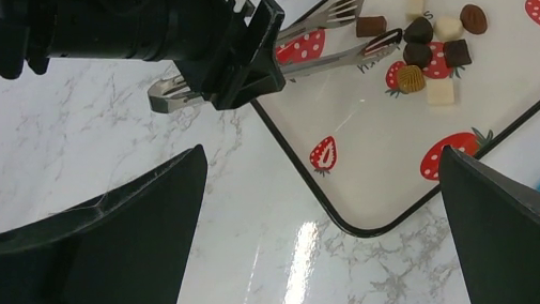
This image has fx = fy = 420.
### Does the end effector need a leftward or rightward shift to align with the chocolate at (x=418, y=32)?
Right.

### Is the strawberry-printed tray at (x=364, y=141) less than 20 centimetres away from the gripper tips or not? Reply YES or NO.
NO.

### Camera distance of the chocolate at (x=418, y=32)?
47.0 centimetres.

